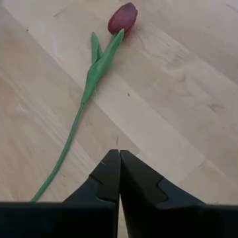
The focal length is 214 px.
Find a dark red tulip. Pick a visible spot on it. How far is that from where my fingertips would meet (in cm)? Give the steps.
Where the fingertips would meet: at (120, 156), depth ≈ 10.9 cm
Dark red tulip: at (121, 18), depth ≈ 27.8 cm
Ahead = object depth - fingertip depth = 27.8 - 10.9 = 16.9 cm
Right of the fingertips ≈ 1.8 cm
Down from the fingertips ≈ -15.1 cm
Total distance = √(ahead² + right² + down²) = √(16.9² + 1.8² + (-15.1)²) = 22.7 cm
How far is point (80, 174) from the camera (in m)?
0.234
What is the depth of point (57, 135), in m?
0.256
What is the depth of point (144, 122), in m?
0.248
